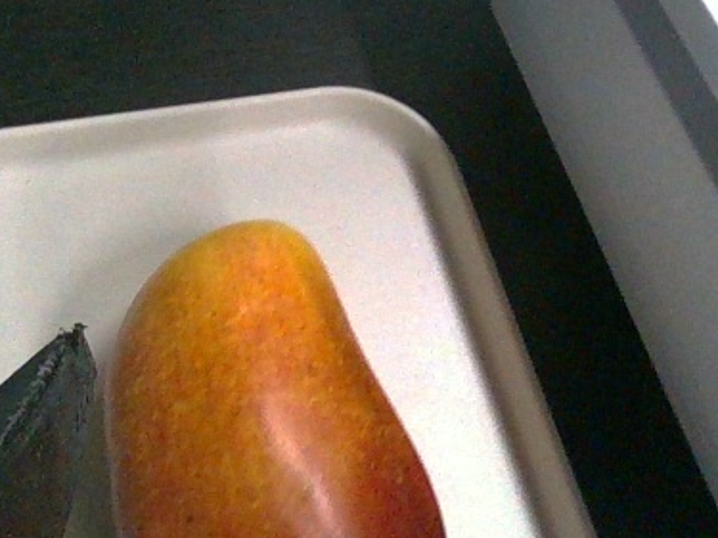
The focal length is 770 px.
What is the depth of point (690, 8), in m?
0.160
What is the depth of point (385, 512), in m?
0.139
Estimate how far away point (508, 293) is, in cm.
22.0
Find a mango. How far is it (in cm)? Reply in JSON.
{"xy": [276, 502], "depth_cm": 13.4}
